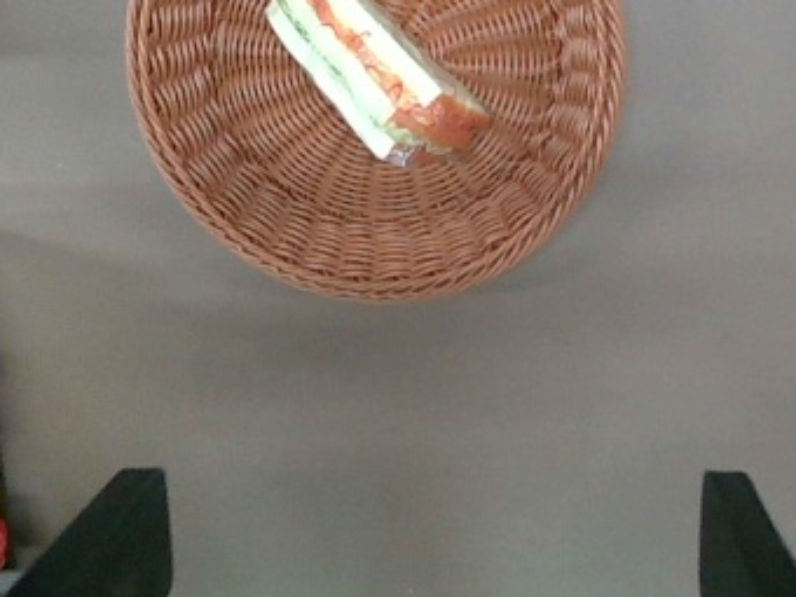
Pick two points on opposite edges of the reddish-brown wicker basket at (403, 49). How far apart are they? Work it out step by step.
True span ~ 29.1 cm
Edge pixels: (127, 49), (623, 49)
Span in the image = 623 - 127 = 496 px
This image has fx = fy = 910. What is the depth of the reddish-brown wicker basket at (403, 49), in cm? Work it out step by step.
Depth = focal length * true span / span in the image = 910 * 29.1 / 496 = 53.4 cm
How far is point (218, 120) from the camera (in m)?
0.582
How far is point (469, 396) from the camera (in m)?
0.649
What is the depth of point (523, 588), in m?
0.689
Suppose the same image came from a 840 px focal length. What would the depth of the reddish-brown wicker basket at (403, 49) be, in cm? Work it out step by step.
Depth = focal length * true span / span in the image = 840 * 29.1 / 496 = 49.3 cm
